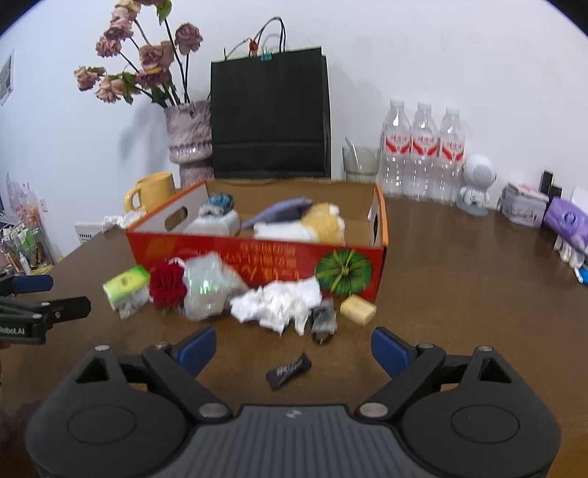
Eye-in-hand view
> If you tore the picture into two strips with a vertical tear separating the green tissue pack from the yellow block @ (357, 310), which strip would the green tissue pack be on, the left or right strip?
Left
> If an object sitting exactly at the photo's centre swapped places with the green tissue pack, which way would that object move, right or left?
Left
